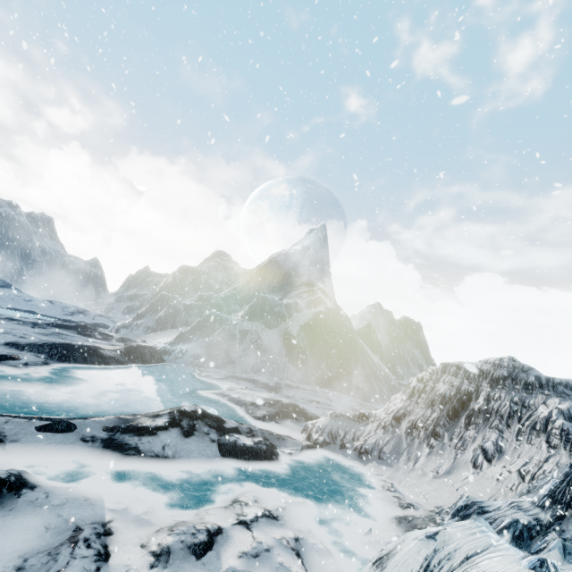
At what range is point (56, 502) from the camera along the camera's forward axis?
16.2 ft

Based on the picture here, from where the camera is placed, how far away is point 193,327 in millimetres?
31922

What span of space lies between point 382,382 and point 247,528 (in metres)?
34.4

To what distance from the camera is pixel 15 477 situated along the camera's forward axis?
4996 mm

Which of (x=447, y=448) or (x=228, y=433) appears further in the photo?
(x=447, y=448)

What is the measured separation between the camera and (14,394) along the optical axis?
10.4 meters

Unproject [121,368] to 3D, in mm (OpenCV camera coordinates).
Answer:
(-10865, 5447, 18844)

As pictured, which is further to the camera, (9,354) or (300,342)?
(300,342)

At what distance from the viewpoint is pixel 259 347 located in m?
33.2

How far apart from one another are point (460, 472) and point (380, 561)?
612 cm

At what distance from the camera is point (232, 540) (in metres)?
4.92

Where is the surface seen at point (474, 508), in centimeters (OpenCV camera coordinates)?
(441, 523, 670)

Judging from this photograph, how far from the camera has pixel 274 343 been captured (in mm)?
34156

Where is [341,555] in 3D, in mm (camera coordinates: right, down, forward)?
(1103, 5322, 5648)

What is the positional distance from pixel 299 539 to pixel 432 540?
2363 mm

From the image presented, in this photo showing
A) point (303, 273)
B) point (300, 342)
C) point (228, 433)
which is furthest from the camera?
point (303, 273)

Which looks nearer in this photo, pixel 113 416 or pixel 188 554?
pixel 188 554

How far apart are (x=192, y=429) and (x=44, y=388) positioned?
24.9ft

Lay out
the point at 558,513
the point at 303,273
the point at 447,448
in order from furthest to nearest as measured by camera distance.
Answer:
the point at 303,273 > the point at 447,448 > the point at 558,513

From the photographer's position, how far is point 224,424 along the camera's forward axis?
10.0 m

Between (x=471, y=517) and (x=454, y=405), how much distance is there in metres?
5.83

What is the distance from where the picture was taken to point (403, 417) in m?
12.5

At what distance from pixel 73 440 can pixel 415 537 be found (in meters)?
7.99
